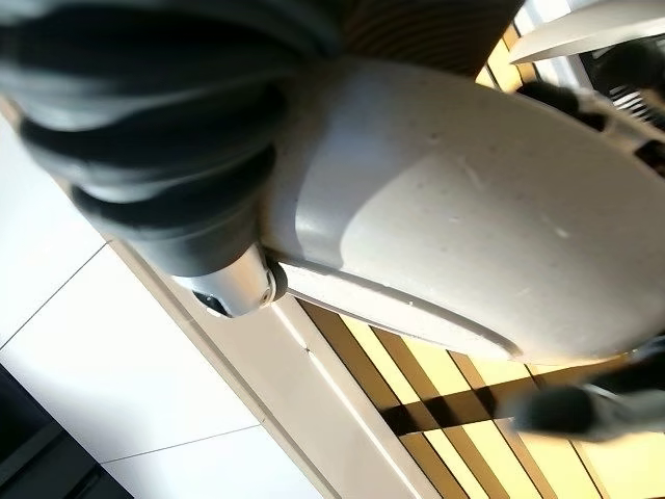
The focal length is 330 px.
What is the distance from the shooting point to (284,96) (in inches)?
2.62

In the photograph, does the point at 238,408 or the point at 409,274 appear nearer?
the point at 409,274

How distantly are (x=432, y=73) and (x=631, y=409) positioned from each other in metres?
0.150

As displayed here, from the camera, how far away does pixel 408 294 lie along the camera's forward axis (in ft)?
0.310

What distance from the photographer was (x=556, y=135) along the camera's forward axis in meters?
0.068

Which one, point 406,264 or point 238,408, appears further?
point 238,408

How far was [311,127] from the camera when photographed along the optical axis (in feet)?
0.243

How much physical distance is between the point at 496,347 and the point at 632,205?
52mm

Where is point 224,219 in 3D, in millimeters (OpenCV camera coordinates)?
(-20, -10, 73)

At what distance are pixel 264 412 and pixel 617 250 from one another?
717mm

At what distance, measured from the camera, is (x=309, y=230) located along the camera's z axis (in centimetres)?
9.0

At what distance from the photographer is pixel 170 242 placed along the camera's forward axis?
0.234 feet

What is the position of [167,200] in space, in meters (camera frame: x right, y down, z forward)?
(-0.029, -0.012, 0.064)

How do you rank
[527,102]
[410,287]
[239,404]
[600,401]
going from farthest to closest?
[239,404] > [600,401] > [410,287] > [527,102]

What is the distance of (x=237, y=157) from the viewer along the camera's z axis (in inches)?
2.44

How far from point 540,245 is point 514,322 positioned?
25mm

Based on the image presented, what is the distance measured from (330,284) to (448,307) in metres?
0.038

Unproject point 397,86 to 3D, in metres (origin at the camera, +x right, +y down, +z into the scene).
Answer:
(0.017, -0.037, 0.069)

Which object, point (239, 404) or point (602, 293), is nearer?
point (602, 293)

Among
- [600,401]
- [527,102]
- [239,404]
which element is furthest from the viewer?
[239,404]

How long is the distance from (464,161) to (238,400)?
27.46 inches

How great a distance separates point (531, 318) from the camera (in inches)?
3.51

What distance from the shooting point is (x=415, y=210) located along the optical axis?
0.078 meters
